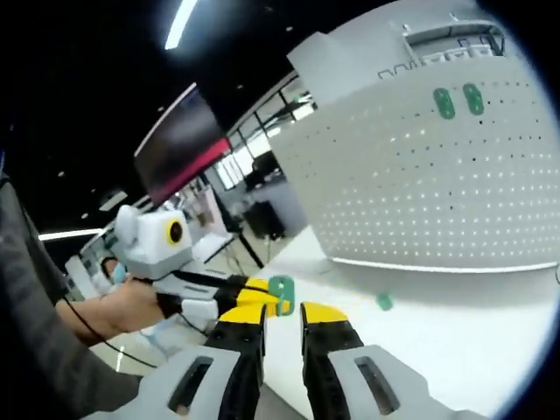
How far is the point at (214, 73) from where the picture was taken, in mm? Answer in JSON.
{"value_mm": 1985}
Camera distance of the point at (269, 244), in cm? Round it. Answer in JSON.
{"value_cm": 287}
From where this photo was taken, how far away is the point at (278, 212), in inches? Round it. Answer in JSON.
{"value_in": 113}
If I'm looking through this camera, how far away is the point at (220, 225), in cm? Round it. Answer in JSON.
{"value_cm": 83}
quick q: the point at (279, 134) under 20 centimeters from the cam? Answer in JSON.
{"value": false}
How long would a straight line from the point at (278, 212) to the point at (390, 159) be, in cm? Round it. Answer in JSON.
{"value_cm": 264}
